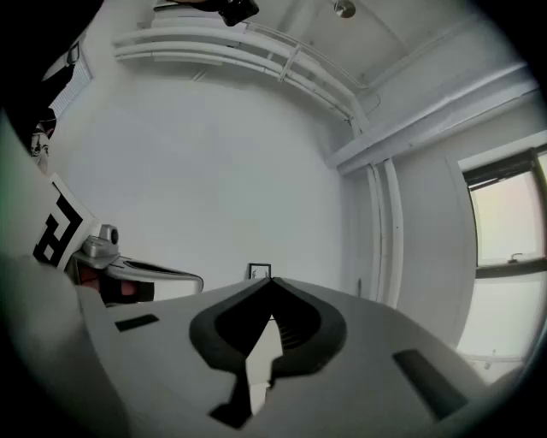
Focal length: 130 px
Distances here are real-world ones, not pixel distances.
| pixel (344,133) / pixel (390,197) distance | 1.209 m. |
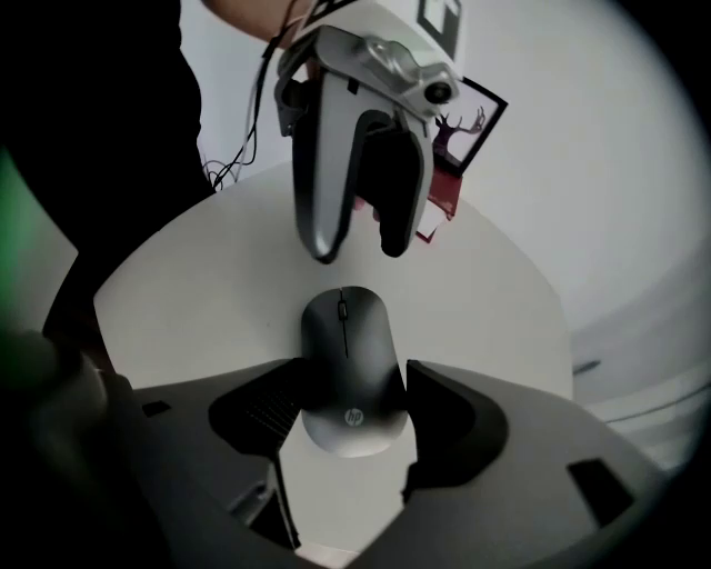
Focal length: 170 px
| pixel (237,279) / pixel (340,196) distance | 0.127 m. |
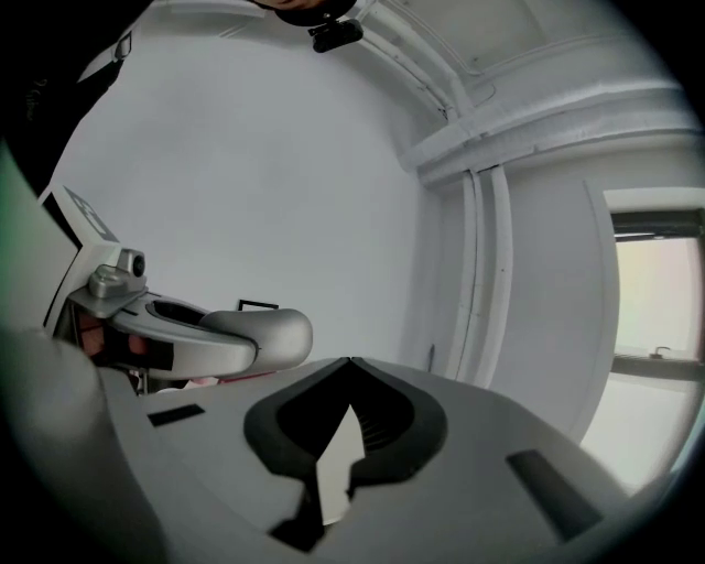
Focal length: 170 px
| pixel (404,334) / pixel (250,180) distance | 1.159 m. |
